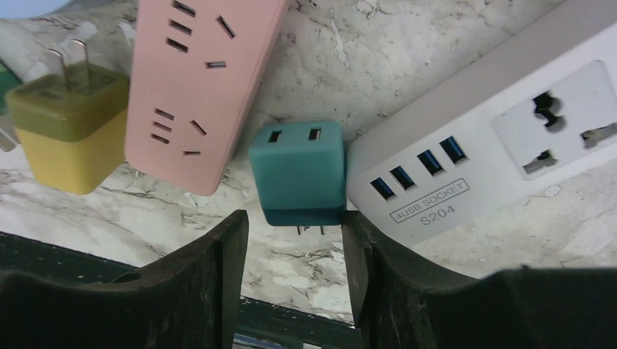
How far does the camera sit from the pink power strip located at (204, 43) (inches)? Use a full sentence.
Measured from the camera, the pink power strip located at (204, 43) is 4.2 in away.
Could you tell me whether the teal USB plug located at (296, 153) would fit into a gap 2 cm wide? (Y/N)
N
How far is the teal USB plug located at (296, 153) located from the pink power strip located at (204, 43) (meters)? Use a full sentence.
The distance from the teal USB plug located at (296, 153) to the pink power strip located at (204, 43) is 0.052 m.
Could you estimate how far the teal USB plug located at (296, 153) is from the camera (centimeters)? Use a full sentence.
The teal USB plug located at (296, 153) lies at roughly 12.8 cm from the camera.
